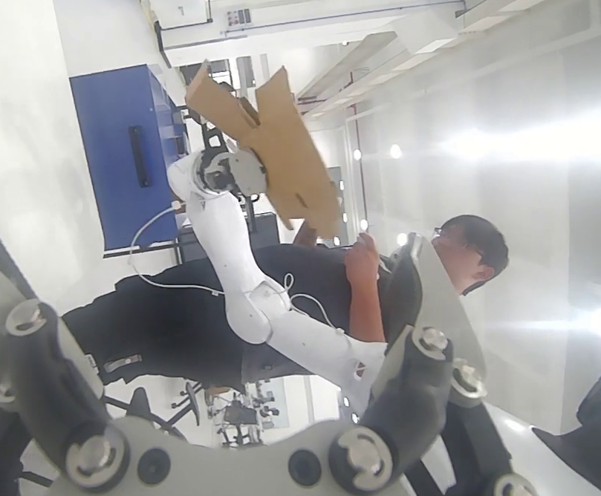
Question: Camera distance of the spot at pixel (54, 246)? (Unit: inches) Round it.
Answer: Roughly 19 inches.

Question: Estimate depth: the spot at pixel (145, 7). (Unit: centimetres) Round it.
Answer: The depth is 488 centimetres.

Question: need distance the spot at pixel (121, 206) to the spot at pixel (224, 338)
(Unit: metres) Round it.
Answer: I get 0.41 metres.

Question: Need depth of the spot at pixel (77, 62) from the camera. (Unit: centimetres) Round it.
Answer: 232 centimetres or so.

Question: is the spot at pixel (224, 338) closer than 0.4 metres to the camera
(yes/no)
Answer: No.

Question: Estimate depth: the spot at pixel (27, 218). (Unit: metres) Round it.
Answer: It's 0.42 metres away.

